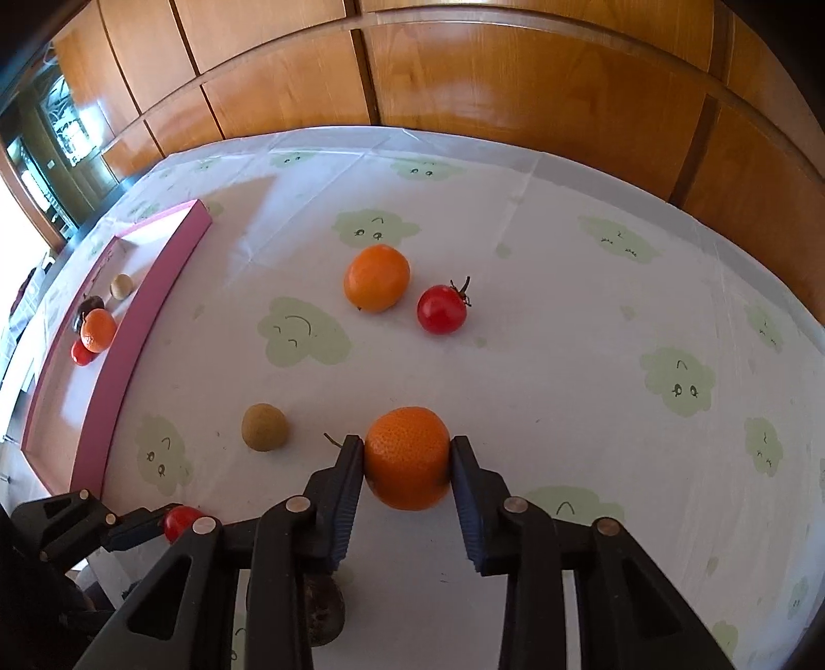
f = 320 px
Q: Using the red tomato located at (442, 305) as the baseline, is the orange located at (408, 442) closer to the camera or farther from it?
A: closer
Q: Hey, in this wrist-cam shot, is the orange located at (408, 442) down or up from the red tomato located at (442, 305)?
A: down
Q: Quick one: the red tomato located at (442, 305) wider than 5 centimetres?
A: no
